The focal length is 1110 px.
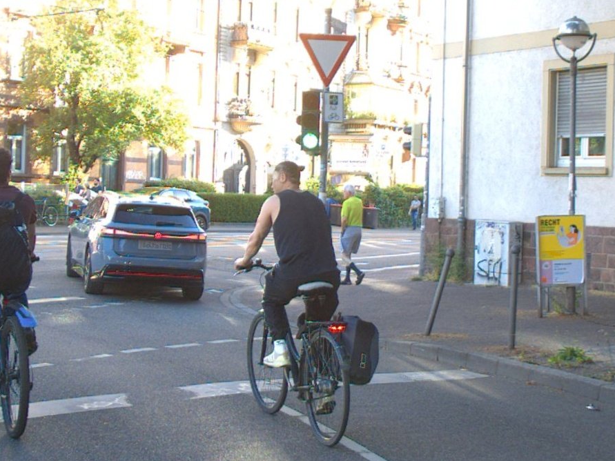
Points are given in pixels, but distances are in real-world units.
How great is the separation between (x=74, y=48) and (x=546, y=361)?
1356 inches

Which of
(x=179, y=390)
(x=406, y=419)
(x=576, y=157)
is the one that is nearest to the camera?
(x=406, y=419)

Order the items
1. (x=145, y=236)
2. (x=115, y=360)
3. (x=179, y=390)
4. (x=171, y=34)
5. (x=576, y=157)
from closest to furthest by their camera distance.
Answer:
(x=179, y=390) → (x=115, y=360) → (x=145, y=236) → (x=576, y=157) → (x=171, y=34)

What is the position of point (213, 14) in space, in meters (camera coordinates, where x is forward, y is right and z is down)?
(56.72, -4.78, -10.54)

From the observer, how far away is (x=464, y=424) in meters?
7.82

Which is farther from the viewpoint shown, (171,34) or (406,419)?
(171,34)

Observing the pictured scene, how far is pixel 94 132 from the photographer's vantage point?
43141mm

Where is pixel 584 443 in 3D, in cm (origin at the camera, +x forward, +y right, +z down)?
(740, 184, 135)

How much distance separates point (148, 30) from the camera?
44.1 metres

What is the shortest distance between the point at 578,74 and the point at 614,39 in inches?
116

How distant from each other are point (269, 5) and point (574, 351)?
51417mm

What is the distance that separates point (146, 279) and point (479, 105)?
22.3 ft

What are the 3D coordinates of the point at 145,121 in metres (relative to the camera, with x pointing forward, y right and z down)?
(42.27, -6.16, -3.95)

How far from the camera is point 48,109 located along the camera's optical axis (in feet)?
155

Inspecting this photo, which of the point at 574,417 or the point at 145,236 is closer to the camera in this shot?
the point at 574,417

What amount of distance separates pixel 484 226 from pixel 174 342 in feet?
27.4

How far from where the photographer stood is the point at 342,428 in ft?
24.6

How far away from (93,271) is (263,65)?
43532 millimetres

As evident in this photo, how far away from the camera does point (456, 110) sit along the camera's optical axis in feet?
65.8

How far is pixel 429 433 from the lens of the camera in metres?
7.45

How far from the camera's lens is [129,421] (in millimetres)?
7592

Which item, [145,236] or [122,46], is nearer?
[145,236]

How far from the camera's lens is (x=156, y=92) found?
149ft
